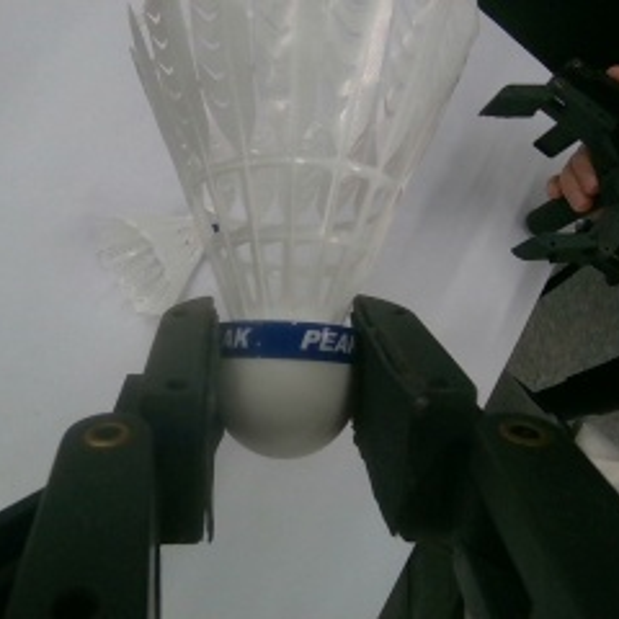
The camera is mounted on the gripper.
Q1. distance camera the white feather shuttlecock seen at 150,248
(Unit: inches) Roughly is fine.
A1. Approximately 14 in.

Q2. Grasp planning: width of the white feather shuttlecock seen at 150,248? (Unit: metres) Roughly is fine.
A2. The white feather shuttlecock seen at 150,248: about 0.06 m.

